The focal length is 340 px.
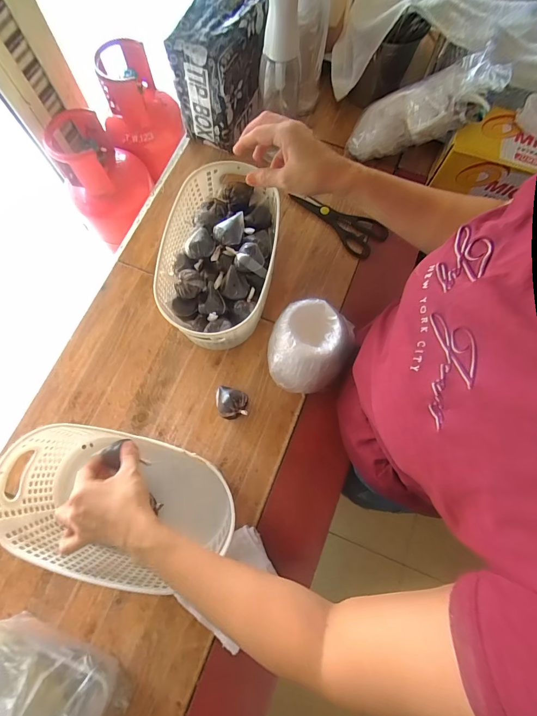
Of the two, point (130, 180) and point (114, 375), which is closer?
point (114, 375)

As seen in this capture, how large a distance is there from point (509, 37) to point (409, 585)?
1.68 metres

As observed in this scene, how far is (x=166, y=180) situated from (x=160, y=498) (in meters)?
0.57

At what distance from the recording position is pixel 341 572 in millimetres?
1448

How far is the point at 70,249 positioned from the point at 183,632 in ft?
5.57

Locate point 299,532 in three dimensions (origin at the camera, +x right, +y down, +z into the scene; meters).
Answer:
(0.045, 0.254, 0.497)

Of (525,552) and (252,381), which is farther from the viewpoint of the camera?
(252,381)

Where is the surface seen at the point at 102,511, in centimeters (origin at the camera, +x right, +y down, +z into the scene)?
(-17.5, 16.1, 35.9)

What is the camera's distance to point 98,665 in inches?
15.59

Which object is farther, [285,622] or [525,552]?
[285,622]

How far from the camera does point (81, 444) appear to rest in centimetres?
51.9

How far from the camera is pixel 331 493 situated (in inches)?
20.20

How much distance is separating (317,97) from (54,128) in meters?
0.91

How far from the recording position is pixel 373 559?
147.0 centimetres

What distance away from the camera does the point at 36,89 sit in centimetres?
112.4

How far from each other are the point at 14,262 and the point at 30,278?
102 mm

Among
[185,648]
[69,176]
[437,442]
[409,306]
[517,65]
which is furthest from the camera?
[69,176]

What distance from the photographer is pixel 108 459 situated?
423 mm

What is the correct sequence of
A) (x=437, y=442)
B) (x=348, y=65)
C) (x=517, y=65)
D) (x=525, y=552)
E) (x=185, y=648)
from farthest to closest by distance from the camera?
(x=348, y=65) > (x=517, y=65) > (x=185, y=648) > (x=437, y=442) > (x=525, y=552)

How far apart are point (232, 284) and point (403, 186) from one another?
0.26 meters

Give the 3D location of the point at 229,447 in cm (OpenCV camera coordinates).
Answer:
(-6.0, 13.8, 52.8)

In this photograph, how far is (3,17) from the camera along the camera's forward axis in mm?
978

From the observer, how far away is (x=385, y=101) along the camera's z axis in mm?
605
